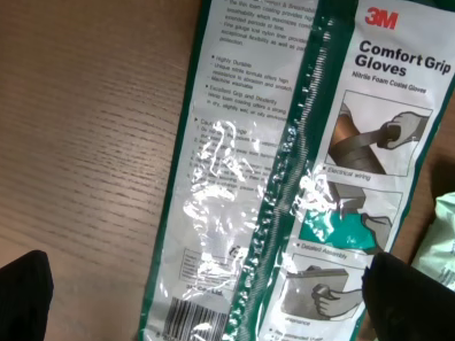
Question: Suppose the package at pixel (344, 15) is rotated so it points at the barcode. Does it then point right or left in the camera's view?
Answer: left

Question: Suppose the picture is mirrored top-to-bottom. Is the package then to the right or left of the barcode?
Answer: right

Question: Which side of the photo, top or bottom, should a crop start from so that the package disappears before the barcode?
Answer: top

